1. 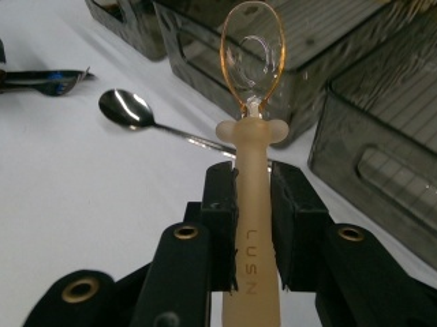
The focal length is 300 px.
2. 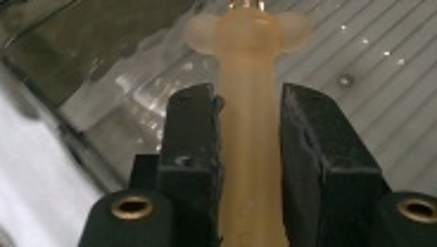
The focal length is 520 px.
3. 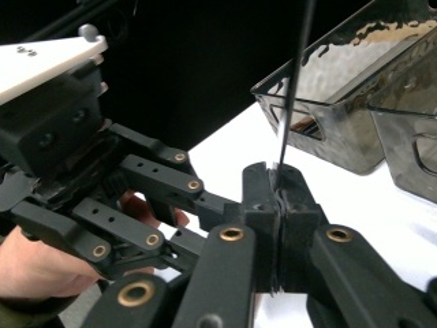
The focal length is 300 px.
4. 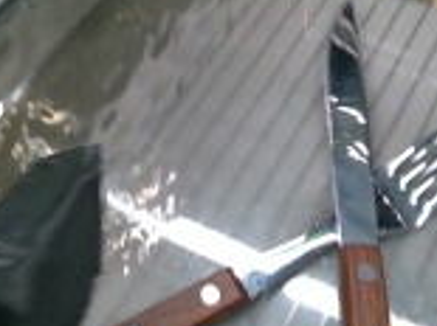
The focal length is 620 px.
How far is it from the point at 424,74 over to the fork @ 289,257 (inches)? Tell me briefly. Around 3.7 inches.
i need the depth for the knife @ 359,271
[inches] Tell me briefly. About 7.6 inches.
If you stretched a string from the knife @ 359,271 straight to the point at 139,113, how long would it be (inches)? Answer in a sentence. It comes to 3.8 inches.
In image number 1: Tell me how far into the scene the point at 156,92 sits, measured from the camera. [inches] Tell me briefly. Estimated at 11.4 inches.
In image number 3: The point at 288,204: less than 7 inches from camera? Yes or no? Yes.
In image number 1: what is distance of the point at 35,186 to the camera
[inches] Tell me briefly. 9.5 inches from the camera.
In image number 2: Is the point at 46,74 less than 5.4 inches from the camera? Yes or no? No.
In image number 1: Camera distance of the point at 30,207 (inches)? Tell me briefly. Roughly 9.1 inches from the viewpoint.
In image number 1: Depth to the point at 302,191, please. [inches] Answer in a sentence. The depth is 3.1 inches.
